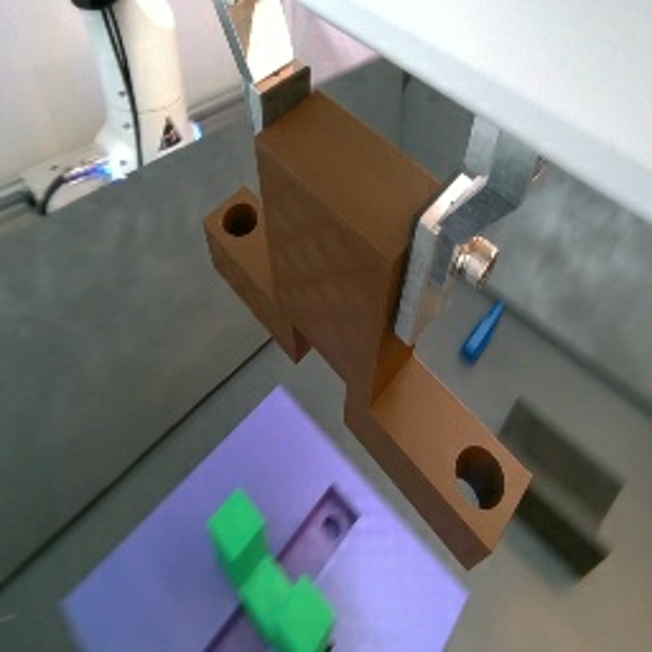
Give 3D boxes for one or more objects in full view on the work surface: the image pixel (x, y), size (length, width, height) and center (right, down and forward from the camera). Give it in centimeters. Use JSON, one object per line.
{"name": "blue plastic piece", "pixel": [485, 329], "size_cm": [9.7, 2.2, 2.0], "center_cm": [22.1, 0.8, 55.7]}

